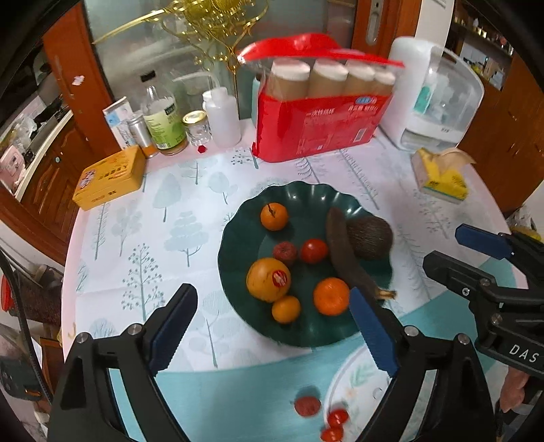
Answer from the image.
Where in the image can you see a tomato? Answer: (315, 251)
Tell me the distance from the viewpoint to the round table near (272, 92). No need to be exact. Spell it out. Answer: No round table in view
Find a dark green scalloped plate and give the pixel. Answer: (238, 218)
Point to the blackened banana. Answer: (343, 255)
